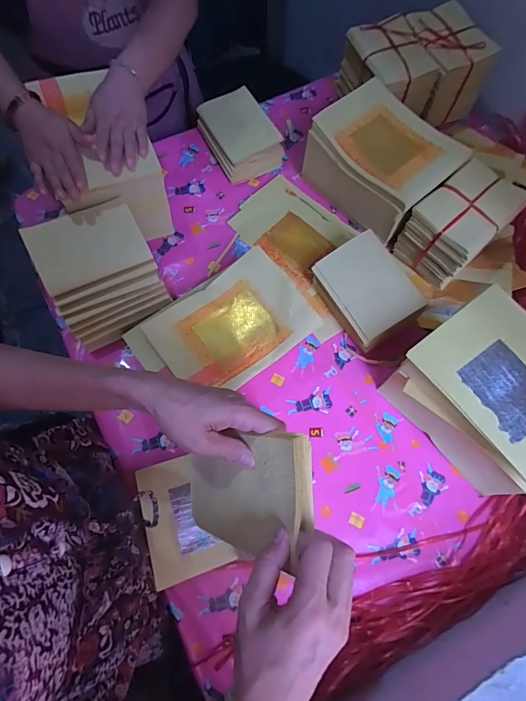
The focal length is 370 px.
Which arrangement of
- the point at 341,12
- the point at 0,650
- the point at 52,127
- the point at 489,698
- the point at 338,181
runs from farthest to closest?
the point at 341,12 → the point at 338,181 → the point at 52,127 → the point at 489,698 → the point at 0,650

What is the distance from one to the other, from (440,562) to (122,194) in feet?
2.443

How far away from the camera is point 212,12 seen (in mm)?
1146

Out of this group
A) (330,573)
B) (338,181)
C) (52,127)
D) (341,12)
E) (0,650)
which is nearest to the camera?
(0,650)

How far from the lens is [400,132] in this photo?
0.638 meters

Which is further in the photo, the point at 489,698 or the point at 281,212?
the point at 281,212

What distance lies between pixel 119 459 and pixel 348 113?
69.8cm

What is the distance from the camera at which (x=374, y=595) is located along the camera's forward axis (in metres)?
0.536

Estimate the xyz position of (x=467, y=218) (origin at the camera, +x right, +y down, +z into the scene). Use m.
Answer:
(0.328, -0.213, 0.590)

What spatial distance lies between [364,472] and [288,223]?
47.9 centimetres

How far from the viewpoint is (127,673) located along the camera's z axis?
377 mm

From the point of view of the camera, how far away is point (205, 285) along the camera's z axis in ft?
1.946

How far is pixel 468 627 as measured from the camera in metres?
0.498

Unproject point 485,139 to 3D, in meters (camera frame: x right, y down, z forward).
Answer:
(0.480, -0.455, 0.790)

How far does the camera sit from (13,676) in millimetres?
196

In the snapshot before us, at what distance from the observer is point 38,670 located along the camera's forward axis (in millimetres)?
221

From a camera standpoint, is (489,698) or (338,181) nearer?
(489,698)

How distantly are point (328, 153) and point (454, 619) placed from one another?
74.3 cm

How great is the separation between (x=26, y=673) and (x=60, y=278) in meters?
0.477

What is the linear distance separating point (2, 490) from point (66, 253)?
415 millimetres

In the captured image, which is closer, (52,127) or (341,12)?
(52,127)

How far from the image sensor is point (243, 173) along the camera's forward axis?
2.421ft

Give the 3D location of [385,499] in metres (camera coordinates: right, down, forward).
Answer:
(0.191, 0.233, 0.577)
